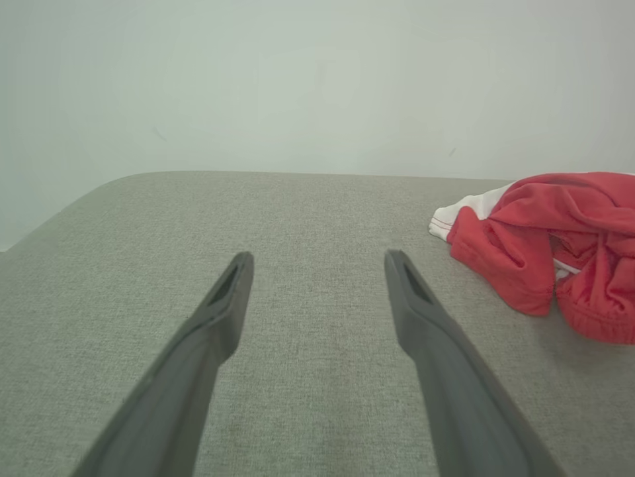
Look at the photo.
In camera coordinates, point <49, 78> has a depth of fifty-seven centimetres.
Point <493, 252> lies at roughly twenty-five centimetres from the camera.
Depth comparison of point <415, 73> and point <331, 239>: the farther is point <415, 73>.
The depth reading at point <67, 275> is twenty-seven centimetres.
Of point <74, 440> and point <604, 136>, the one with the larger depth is point <604, 136>.
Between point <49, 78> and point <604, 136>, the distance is one hundred five centimetres.
